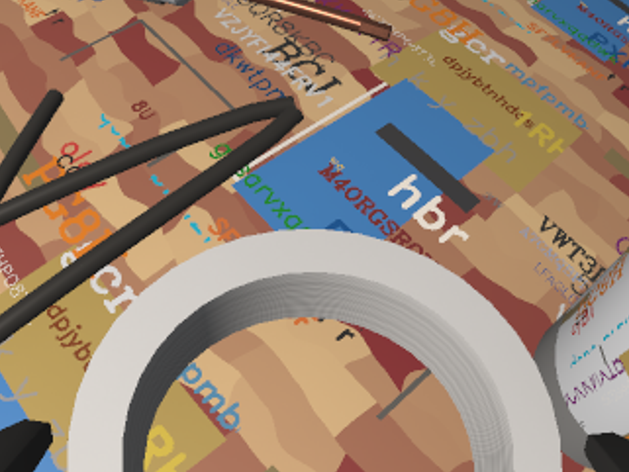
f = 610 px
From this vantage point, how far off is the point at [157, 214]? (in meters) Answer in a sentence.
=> Measured from the camera, the point at [157, 214] is 0.154m away.
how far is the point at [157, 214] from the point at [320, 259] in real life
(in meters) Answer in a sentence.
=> Taking depth into account, the point at [320, 259] and the point at [157, 214] are 0.049m apart.
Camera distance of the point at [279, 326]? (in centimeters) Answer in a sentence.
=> The camera sees the point at [279, 326] at a depth of 14.8cm.
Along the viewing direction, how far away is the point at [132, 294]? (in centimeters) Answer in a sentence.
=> Measured from the camera, the point at [132, 294] is 14.8cm away.
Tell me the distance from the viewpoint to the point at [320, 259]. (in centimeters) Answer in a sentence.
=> The camera sees the point at [320, 259] at a depth of 13.1cm.
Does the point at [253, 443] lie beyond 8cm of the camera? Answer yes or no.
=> Yes.
